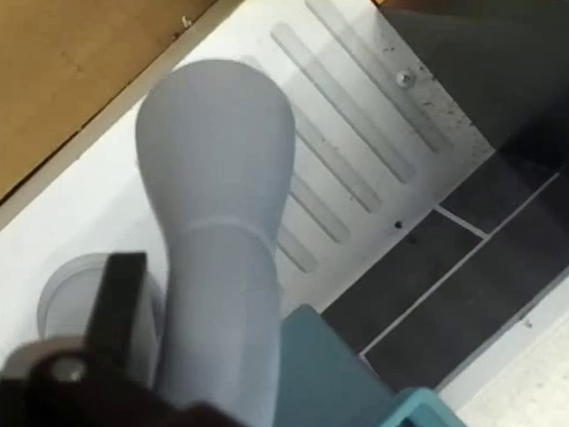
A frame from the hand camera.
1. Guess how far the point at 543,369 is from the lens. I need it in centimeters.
29.0 cm
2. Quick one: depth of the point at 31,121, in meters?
0.425 m
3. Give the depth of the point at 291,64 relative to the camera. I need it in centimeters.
34.0 cm
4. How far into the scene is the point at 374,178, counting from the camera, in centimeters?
35.7 cm
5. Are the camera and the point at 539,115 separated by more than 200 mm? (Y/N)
Y
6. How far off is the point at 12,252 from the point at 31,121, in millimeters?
108 mm
